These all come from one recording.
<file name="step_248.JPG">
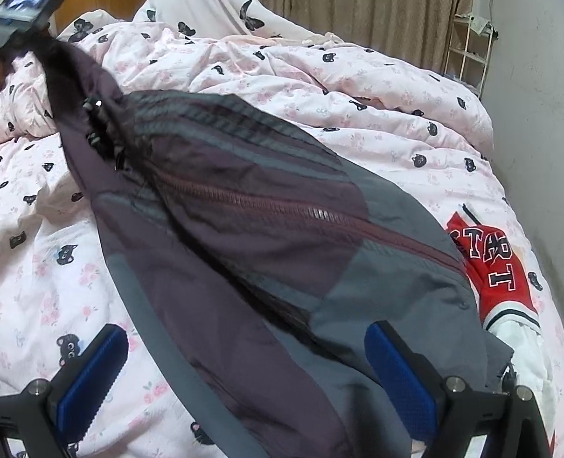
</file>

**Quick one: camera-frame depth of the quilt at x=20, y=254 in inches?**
9.8

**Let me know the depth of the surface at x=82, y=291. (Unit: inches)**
9.2

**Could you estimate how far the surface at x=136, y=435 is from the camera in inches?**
6.4

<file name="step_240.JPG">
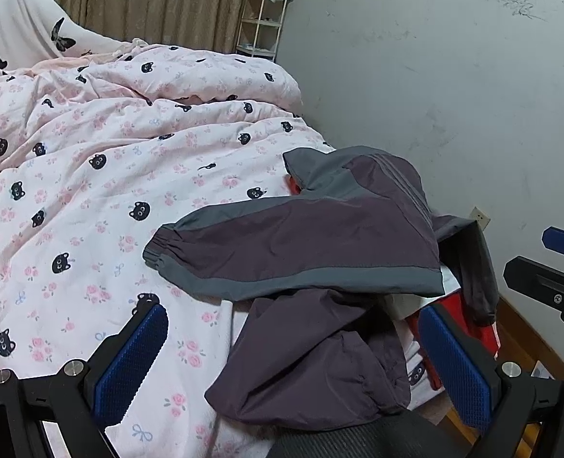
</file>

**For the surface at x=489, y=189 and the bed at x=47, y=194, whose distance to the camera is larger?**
surface at x=489, y=189

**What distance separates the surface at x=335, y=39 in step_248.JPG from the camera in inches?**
29.9

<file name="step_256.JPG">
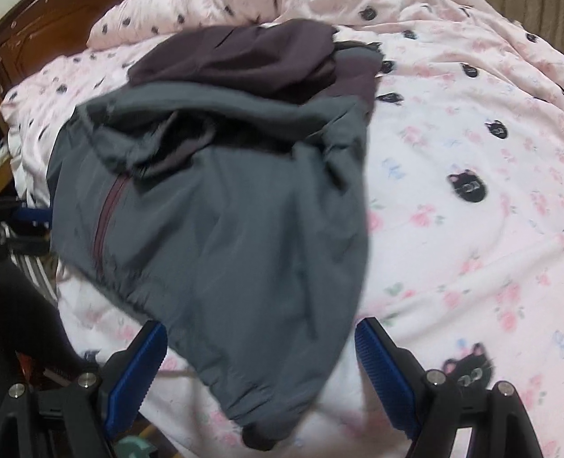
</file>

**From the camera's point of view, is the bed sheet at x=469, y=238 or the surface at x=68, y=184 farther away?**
surface at x=68, y=184

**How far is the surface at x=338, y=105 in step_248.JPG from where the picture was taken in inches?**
18.3

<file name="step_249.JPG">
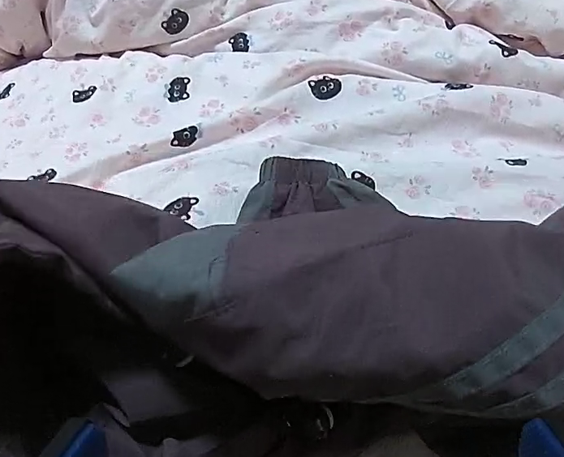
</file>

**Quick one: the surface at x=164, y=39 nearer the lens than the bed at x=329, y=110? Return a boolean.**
False

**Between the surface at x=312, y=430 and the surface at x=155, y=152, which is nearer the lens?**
surface at x=312, y=430

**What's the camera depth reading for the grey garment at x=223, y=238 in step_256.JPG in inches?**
5.1

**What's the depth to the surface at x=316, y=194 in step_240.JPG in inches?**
14.3

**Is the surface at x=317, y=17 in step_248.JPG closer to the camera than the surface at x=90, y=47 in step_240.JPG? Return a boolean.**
False

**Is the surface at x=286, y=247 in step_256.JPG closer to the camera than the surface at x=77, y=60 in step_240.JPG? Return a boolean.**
True

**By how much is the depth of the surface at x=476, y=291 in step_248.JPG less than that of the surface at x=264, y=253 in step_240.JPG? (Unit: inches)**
3.8

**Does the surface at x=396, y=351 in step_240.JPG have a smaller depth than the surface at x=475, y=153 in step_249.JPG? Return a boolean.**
True

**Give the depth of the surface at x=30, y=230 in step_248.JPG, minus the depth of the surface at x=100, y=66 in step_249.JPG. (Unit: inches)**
-11.7

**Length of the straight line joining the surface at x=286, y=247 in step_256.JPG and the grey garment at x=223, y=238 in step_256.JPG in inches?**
1.2

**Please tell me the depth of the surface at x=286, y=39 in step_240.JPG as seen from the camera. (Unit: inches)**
65.5

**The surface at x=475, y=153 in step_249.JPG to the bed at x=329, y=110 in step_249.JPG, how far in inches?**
5.7

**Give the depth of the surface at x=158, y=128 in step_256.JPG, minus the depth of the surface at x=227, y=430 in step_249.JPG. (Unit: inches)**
-1.5

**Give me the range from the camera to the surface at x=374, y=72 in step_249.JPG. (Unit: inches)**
19.5

